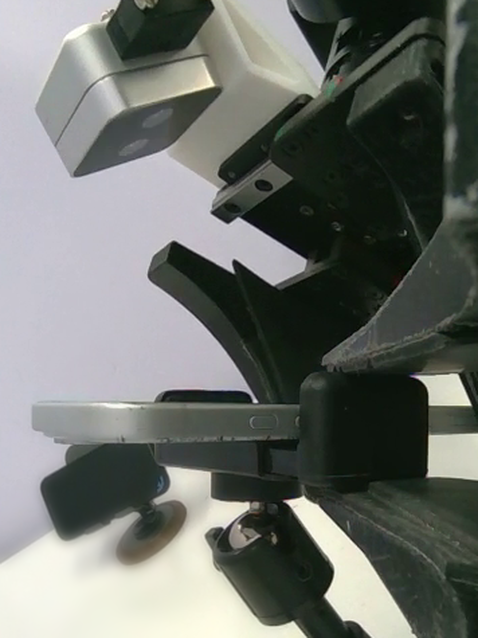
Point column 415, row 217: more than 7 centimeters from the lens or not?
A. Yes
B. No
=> A
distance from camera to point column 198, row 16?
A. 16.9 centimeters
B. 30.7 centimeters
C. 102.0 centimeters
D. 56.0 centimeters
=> A
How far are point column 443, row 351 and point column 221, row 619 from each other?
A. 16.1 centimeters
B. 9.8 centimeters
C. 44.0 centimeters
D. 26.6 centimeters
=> C
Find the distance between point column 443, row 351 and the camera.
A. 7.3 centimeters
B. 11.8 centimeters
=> A
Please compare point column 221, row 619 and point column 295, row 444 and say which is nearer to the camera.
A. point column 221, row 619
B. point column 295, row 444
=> B
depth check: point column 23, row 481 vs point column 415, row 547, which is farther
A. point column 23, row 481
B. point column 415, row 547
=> A
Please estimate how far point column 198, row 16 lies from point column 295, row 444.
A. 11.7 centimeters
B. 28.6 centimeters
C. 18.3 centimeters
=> A
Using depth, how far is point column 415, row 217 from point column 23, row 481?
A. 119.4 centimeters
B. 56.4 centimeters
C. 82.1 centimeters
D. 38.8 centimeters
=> C
